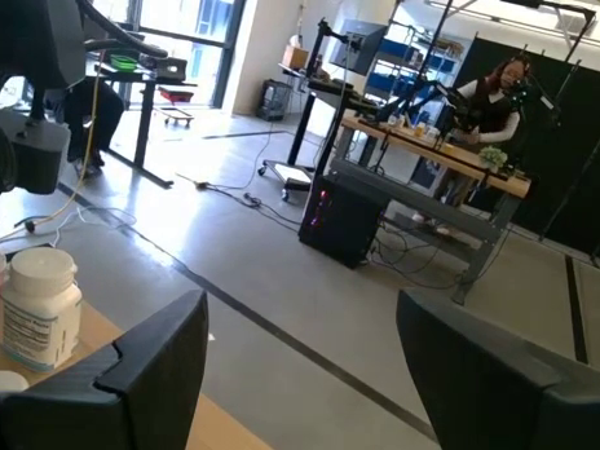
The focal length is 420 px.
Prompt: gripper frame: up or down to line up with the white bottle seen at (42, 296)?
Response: Down.

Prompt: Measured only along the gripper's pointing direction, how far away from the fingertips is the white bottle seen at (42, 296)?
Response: 0.154 metres.

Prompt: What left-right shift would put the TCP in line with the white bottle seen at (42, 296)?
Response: Left: 0.166 metres.

